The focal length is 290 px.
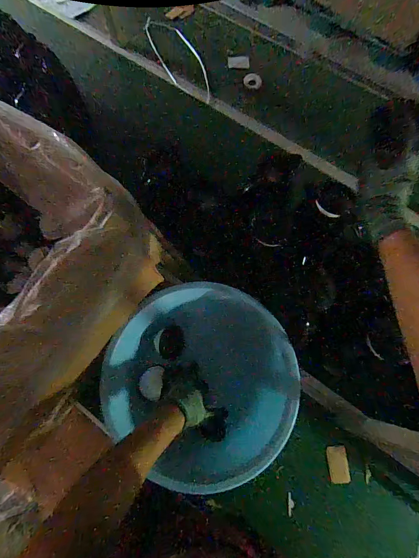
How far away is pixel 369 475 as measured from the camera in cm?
60.7

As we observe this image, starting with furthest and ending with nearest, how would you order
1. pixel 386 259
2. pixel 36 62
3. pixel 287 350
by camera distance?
pixel 36 62, pixel 287 350, pixel 386 259

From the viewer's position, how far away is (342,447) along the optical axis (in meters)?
0.647

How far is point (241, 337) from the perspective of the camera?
24.92 inches

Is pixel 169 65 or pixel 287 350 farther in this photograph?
pixel 169 65

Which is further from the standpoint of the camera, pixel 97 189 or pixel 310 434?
pixel 310 434

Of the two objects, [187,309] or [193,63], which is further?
[193,63]

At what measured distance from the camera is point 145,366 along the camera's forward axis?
626 millimetres

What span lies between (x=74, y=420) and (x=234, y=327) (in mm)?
347

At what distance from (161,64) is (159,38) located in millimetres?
97

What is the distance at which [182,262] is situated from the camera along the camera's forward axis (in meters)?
0.674

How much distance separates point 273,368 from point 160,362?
0.781 feet

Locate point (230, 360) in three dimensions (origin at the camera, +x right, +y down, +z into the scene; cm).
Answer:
(4.4, 17.7, 63.0)

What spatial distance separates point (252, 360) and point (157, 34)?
1117mm

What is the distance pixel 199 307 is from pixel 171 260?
126mm

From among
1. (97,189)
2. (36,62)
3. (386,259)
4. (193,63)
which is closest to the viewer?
(97,189)

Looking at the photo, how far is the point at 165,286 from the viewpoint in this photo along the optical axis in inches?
26.13

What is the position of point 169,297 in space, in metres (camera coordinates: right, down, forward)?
(-0.091, 0.044, 0.664)

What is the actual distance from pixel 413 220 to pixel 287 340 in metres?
0.303

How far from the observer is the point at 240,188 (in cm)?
64.2

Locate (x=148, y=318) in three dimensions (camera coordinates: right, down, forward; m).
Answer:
(-0.135, 0.088, 0.646)

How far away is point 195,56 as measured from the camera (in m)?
0.971

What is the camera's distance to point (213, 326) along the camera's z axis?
65.2 cm
